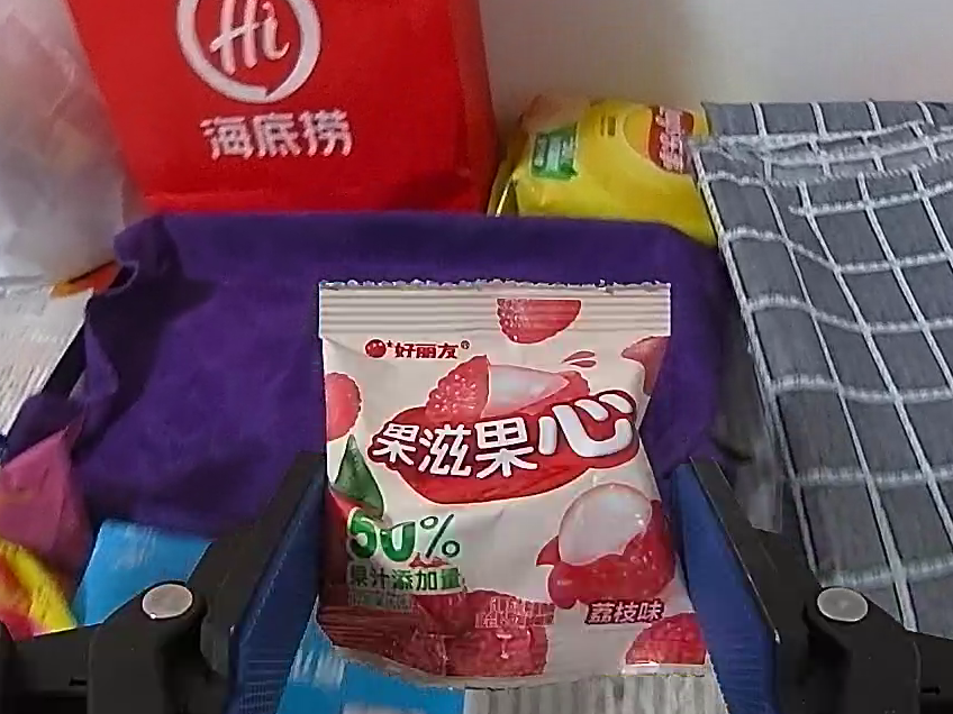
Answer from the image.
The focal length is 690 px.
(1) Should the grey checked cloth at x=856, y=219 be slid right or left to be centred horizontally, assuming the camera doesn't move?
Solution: left
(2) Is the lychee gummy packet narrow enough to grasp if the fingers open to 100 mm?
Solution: yes
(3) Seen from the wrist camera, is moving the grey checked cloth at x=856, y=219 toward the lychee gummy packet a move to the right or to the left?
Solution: left
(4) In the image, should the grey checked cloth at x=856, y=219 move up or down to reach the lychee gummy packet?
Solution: down
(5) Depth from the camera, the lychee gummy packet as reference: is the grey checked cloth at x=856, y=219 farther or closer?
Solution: farther
